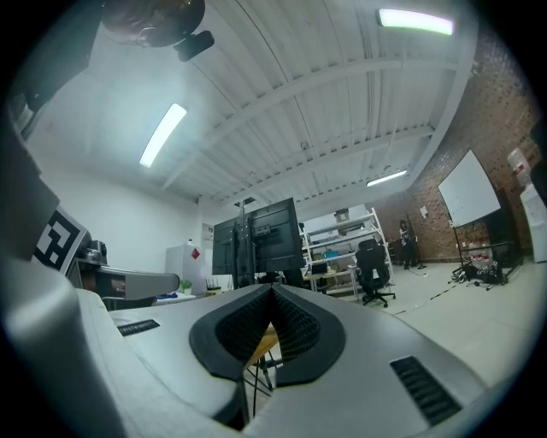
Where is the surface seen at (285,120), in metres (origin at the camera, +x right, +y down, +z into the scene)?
(0.218, -1.546, 1.775)

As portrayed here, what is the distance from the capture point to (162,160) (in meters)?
2.002

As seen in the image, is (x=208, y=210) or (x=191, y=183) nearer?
(x=191, y=183)

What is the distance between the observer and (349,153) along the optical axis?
2.313 metres

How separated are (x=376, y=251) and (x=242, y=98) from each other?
3.279m

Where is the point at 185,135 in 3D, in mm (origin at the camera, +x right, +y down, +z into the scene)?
(-1434, -1353, 1699)

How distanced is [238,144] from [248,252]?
189.9cm

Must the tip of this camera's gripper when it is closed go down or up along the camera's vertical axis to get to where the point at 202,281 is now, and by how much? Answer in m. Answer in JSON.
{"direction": "down", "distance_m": 1.191}

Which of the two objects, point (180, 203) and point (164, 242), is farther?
point (180, 203)

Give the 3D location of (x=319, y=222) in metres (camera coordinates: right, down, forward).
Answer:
(1.779, 0.219, 4.630)

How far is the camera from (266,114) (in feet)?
5.414

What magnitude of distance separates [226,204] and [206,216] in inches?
27.98

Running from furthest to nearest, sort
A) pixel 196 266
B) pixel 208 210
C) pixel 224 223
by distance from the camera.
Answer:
pixel 208 210 > pixel 196 266 > pixel 224 223

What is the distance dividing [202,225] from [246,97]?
9.288 ft

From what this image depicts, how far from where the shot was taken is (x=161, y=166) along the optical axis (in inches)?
83.54

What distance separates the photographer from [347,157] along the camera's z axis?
2.424 metres

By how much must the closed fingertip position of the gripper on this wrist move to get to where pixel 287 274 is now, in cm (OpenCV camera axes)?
(27.0, 87.8, 188.3)

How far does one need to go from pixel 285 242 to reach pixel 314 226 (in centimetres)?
370.1

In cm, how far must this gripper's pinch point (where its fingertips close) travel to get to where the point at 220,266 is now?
169.4

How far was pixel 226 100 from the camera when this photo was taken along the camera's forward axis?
1.363 metres

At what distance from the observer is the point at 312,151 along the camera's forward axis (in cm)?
246.3

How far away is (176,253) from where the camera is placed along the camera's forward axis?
78.40 inches

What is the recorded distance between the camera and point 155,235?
6.835 ft

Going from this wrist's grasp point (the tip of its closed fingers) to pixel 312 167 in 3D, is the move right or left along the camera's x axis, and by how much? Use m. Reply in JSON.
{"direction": "right", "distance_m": 0.907}

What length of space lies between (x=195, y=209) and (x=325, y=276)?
11.652 feet

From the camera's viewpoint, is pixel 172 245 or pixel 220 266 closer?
pixel 220 266

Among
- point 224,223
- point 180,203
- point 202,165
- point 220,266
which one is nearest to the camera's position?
point 220,266
